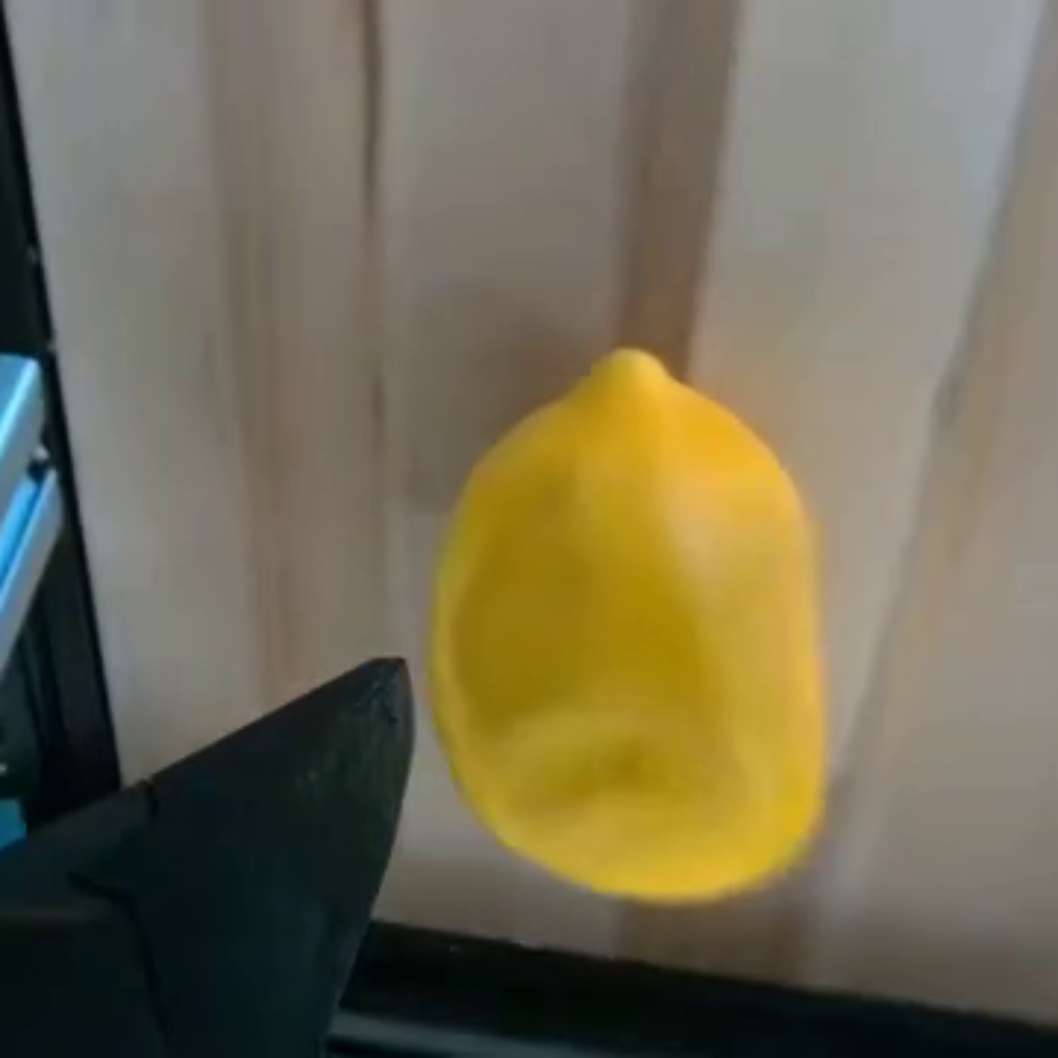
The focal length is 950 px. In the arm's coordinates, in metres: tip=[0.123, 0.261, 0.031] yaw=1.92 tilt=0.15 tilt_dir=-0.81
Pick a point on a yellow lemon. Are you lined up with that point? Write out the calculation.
Yellow lemon: at (621, 627)
Where the gripper would land: (743, 679)
Error right in the picture ≈ -0.014 m
Error up in the picture ≈ 0.005 m
Picture right, in the arm's axes = (cos(yaw), sin(yaw)) = (cos(1.92), sin(1.92)) = (-0.342, 0.940)
Picture up, in the arm's axes = (-sin(yaw), cos(yaw)) = (-0.940, -0.342)
Move = error right × picture right + error up × picture up = -0.014 × (-0.342, 0.940) + 0.005 × (-0.940, -0.342) = (0.000, -0.015) m
Goal = tip + move = (0.123, 0.261) + (0.000, -0.015) = (0.123, 0.246) m
Distance to move = √(0.000² + (-0.015)²) = 0.015 m
Lined up (within 0.02 m)? 0.015 < 0.02, so yes
